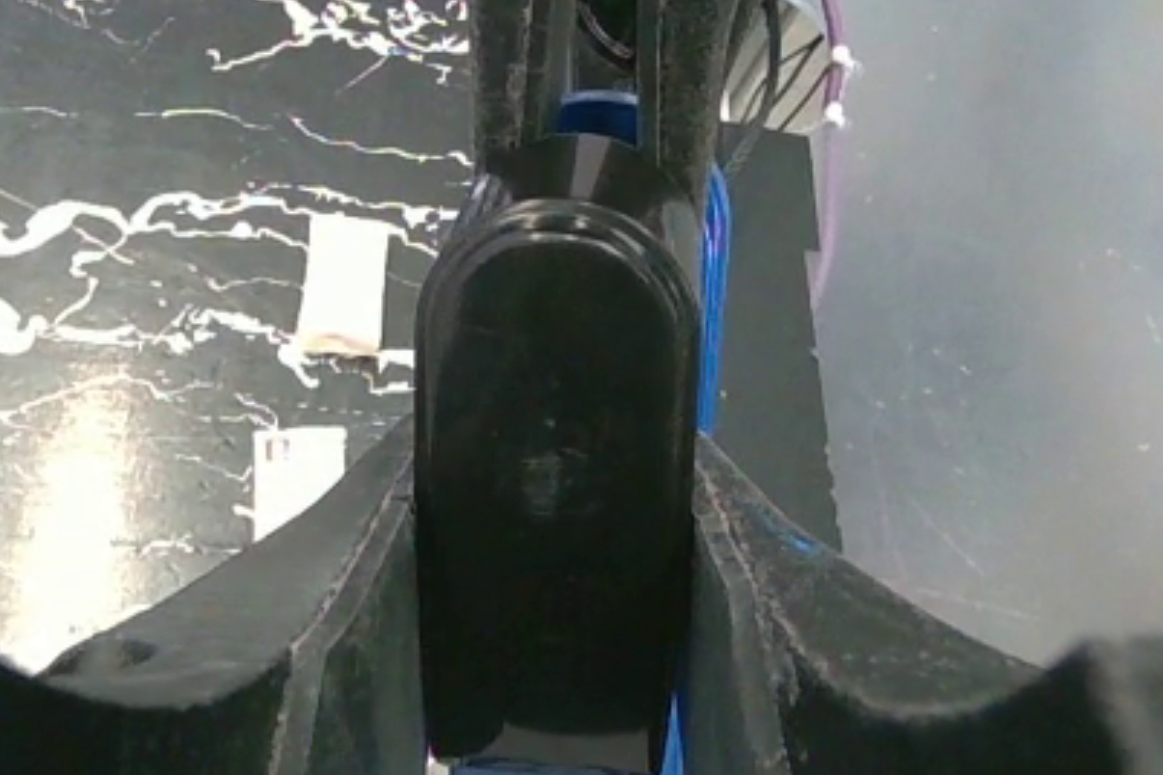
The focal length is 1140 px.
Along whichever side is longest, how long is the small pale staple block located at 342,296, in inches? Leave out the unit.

2.1

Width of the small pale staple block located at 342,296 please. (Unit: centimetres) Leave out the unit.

3.1

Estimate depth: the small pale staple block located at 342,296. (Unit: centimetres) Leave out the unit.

43.1

